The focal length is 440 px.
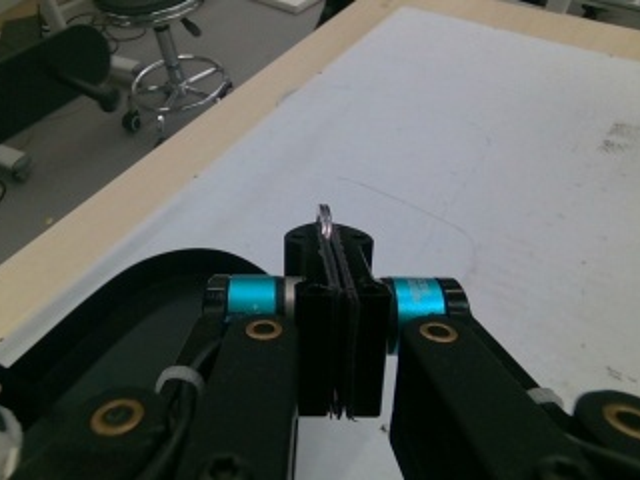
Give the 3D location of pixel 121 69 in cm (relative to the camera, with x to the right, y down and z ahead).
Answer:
(-78.2, -67.2, 163.4)

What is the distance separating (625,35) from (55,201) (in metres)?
1.398

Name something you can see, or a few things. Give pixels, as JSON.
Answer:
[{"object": "thin metal ring", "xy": [323, 219]}]

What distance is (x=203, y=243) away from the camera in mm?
343

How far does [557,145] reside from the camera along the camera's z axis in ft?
1.359

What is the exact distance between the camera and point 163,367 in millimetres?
277

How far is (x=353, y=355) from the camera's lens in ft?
0.274

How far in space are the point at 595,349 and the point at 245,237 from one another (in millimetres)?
252

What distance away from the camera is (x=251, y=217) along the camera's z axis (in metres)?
0.360

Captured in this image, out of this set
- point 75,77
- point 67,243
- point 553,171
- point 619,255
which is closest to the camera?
point 75,77

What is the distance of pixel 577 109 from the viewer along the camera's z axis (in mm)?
448

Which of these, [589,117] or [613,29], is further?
[613,29]

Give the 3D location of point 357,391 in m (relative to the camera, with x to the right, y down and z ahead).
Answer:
(0.007, 0.029, 0.085)

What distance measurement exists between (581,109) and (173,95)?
1280 millimetres

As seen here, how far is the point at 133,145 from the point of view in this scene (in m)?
1.436

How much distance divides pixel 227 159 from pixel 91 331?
198mm

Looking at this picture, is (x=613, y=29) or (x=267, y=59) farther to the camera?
(x=267, y=59)

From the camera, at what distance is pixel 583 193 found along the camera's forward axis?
377mm
